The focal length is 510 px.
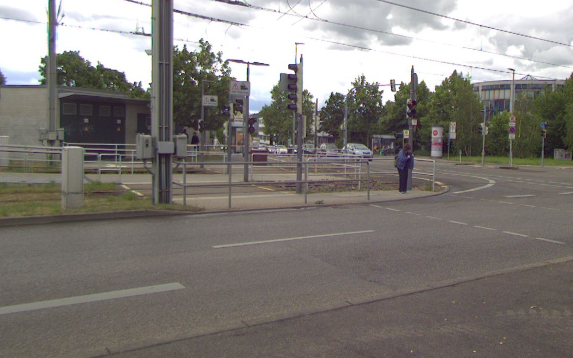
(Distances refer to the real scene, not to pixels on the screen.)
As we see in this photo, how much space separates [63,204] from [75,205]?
362 millimetres

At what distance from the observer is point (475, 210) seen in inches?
440

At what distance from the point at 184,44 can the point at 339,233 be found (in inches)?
1013

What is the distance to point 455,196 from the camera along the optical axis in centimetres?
1388

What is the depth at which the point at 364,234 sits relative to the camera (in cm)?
833

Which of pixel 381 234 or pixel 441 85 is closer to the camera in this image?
pixel 381 234

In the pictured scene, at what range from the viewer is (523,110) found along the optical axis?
177ft

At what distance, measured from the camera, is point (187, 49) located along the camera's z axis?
31652mm

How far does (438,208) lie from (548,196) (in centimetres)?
515

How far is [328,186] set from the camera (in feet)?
55.5

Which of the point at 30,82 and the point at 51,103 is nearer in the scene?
the point at 51,103

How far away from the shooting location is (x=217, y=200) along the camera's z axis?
12202 mm

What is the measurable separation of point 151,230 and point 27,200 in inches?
186

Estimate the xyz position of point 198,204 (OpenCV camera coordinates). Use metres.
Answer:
(-1.83, 0.49, 11.03)

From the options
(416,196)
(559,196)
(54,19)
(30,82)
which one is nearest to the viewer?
(416,196)

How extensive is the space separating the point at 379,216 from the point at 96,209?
210 inches

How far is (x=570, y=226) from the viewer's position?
9.13 metres

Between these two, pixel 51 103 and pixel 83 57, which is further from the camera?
pixel 83 57

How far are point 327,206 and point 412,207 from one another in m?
1.99

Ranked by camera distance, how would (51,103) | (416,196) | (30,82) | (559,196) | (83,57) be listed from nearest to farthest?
(416,196) < (559,196) < (51,103) < (30,82) < (83,57)

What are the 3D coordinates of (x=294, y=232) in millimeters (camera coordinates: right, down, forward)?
(154, 828, 8463)

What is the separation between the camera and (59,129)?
23019mm

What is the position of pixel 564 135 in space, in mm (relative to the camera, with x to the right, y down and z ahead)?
(30287, -4529, 53788)
